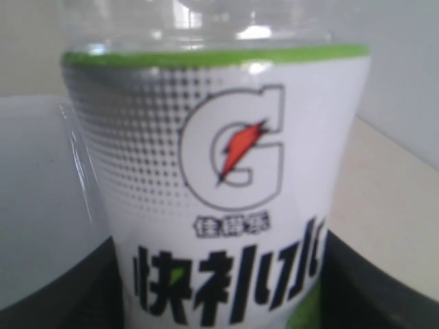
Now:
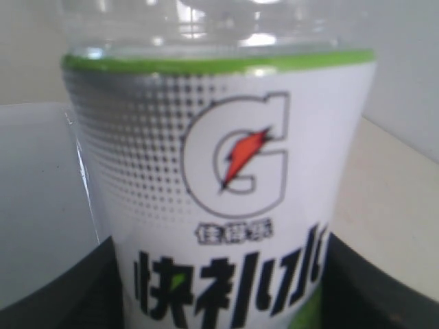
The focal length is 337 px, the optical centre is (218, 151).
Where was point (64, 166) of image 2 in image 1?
[58, 160]
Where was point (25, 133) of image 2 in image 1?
[19, 126]
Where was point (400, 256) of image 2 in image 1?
[394, 256]
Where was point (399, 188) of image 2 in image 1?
[394, 190]
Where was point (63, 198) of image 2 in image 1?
[57, 192]
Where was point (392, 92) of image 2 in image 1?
[389, 94]
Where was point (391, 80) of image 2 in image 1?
[388, 82]
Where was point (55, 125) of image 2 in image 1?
[50, 119]
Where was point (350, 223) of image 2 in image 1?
[346, 223]
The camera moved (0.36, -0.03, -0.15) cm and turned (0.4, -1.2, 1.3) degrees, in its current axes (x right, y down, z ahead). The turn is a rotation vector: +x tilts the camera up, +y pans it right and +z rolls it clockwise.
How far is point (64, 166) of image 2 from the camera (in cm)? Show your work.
Match in image 1: (58, 160)
Lens distortion: small
Corrected for the turn = (58, 160) rotated by (-0.4, 1.2, -1.3) degrees = (67, 166)
Shift in x = 67 - 64 = 3 px, too small to triangulate
Depth: about 25.8 cm
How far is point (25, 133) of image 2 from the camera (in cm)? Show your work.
Match in image 1: (19, 126)
Lens distortion: small
Corrected for the turn = (19, 126) rotated by (-0.4, 1.2, -1.3) degrees = (28, 133)
Shift in x = 28 - 25 = 3 px, too small to triangulate
Depth: about 28.1 cm
